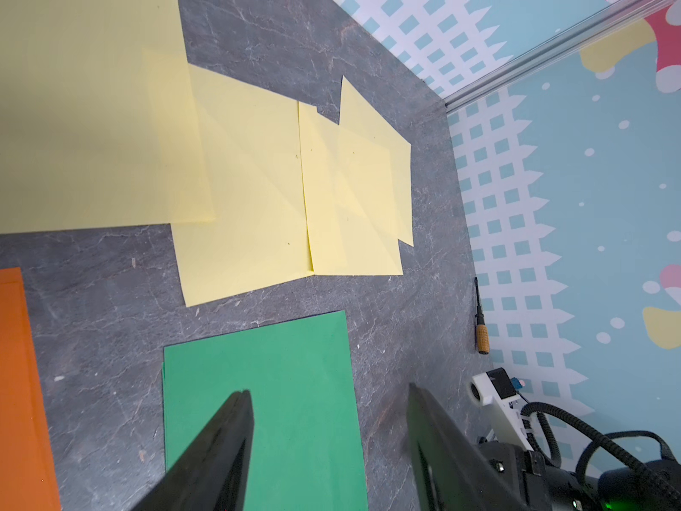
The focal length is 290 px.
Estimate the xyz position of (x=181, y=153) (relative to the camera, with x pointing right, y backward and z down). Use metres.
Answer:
(-0.126, -0.218, -0.076)

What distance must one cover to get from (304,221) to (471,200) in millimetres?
614

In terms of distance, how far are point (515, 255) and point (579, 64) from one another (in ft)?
1.321

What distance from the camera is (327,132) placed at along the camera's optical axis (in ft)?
1.180

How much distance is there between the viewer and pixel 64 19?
0.568 feet

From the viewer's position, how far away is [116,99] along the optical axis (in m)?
0.189

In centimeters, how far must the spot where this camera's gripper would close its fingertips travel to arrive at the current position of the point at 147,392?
15.1

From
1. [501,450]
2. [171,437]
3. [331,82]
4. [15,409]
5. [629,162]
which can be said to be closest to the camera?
[15,409]

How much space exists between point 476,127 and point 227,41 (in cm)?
69.4

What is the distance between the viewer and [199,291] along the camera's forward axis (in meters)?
0.213

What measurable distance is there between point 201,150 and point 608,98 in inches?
30.98

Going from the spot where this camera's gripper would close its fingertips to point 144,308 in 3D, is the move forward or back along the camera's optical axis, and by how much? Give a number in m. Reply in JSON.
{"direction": "forward", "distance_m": 0.089}

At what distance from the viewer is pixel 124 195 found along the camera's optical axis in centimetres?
18.5

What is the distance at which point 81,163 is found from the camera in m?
0.170

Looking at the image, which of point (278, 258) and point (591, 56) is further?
point (591, 56)

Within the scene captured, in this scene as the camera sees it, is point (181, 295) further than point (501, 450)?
No

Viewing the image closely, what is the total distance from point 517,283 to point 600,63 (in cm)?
45.9

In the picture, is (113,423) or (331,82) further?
(331,82)

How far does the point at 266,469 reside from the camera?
233 mm

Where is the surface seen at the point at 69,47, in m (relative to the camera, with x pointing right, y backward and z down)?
(-0.177, -0.173, -0.127)

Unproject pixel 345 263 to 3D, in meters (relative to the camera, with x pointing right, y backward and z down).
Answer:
(0.006, -0.346, 0.009)

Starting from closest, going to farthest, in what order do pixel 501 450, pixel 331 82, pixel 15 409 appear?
pixel 15 409 < pixel 501 450 < pixel 331 82

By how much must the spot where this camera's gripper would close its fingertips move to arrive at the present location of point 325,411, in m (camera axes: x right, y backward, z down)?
(-0.010, -0.190, 0.097)

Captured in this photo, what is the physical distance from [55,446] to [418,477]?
187 millimetres

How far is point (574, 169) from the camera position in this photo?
63.8 cm

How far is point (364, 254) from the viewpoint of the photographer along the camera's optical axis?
0.376 metres

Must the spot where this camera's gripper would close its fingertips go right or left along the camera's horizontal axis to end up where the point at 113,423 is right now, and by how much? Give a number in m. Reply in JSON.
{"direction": "left", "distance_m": 0.131}
